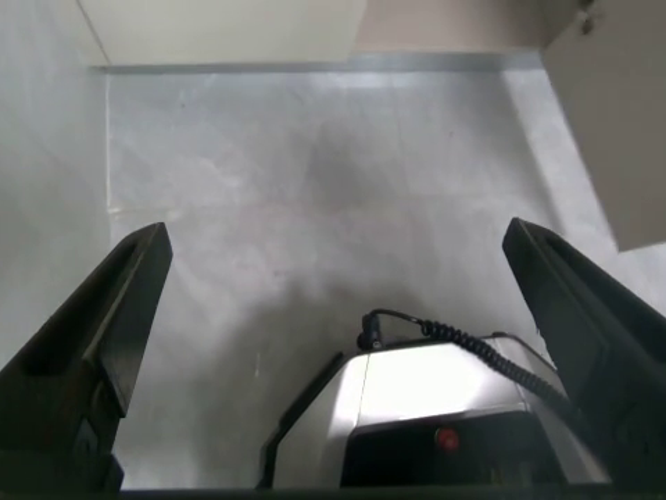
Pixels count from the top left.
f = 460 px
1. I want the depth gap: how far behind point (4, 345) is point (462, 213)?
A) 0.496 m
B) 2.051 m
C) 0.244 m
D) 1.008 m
A
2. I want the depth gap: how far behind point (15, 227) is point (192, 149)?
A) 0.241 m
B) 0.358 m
B
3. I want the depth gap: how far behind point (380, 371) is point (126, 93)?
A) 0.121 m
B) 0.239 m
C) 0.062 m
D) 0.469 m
B
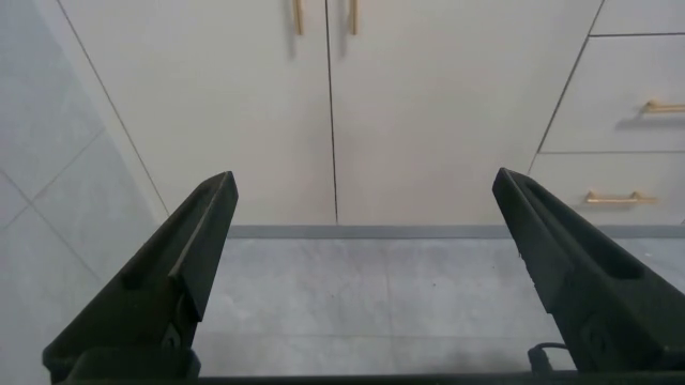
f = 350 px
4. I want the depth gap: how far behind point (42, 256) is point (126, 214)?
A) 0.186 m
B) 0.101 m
A
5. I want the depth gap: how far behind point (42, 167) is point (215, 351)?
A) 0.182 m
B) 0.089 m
A
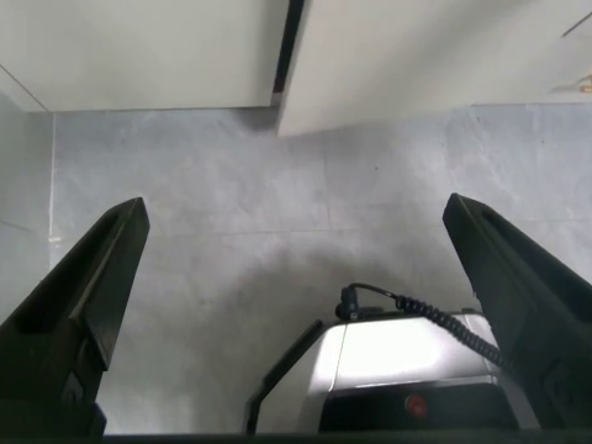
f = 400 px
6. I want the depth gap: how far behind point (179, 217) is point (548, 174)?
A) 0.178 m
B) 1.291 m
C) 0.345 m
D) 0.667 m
A
